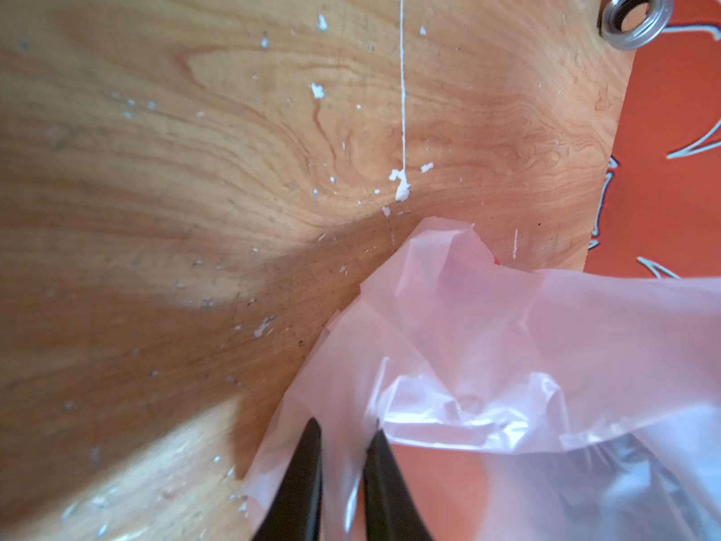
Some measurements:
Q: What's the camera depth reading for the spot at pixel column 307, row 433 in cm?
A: 8.5 cm
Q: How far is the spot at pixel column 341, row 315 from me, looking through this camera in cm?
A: 12.9 cm
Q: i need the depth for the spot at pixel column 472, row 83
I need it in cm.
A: 16.3 cm
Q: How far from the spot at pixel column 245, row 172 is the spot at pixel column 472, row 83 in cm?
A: 13.8 cm
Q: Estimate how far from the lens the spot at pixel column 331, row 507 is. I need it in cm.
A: 7.8 cm
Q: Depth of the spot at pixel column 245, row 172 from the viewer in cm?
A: 8.5 cm
